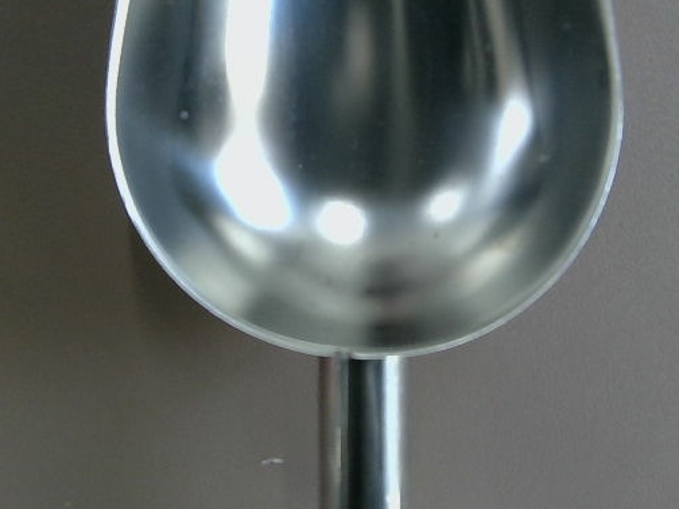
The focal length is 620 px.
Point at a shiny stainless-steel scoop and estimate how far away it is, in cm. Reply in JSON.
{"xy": [365, 125], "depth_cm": 13.8}
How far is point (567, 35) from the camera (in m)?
0.134
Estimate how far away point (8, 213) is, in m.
0.162
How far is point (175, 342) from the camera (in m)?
0.169
